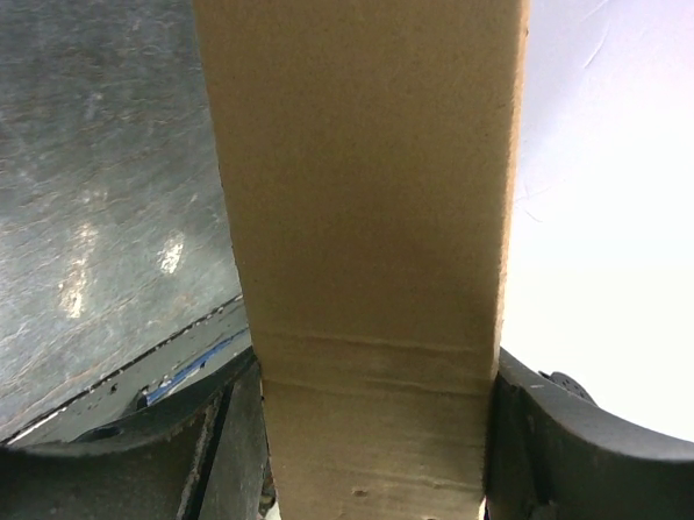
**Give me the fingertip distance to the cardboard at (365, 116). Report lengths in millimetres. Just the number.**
86

